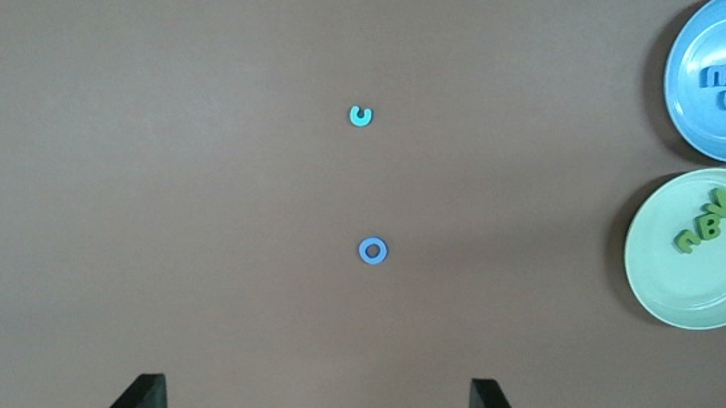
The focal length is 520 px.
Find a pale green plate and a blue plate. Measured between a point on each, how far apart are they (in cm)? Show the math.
Pale green plate: at (706, 289), depth ≈ 64.0 cm
Blue plate: at (717, 83), depth ≈ 60.0 cm
Offset across the image ≈ 24.9 cm
Depth offset = 64.0 - 60.0 = 4.0 cm
Straight-line distance = sqrt(offset across the image^2 + depth offset^2) = sqrt(24.9^2 + 4.0^2) = 25.2 cm
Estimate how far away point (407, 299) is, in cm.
64.2
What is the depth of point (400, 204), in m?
0.624
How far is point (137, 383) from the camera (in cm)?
14.6
